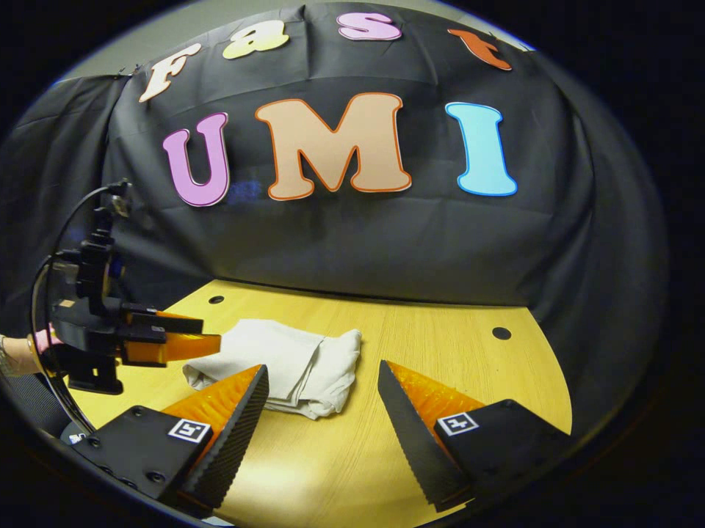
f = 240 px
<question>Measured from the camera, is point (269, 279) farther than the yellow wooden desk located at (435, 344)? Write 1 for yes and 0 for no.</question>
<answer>1</answer>
